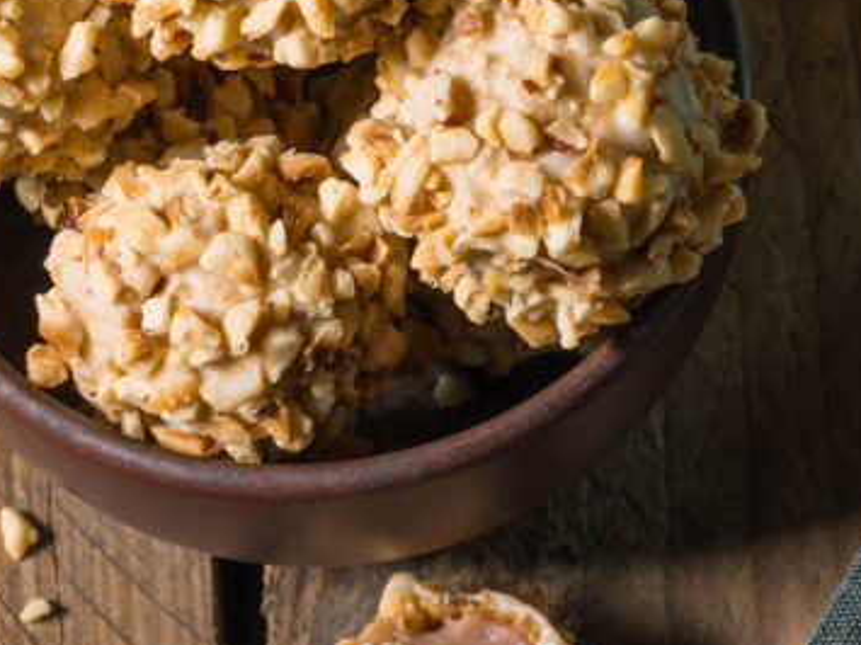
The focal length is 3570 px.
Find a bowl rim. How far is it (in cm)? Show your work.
Location: (309, 471)
Edges: (18, 418), (748, 83)
Size in pixels = sqrt((748 - 18)^2 + (418 - 83)^2) = 803 px
Actual size ≈ 7.6 cm
Depth = focal length * actual size / size in pixels = 3570 * 7.6 / 803 = 33.8 cm
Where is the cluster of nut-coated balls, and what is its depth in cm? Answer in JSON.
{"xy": [275, 73], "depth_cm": 35.5}
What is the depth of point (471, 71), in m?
0.329
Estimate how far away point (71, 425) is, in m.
0.337
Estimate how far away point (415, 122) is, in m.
0.330
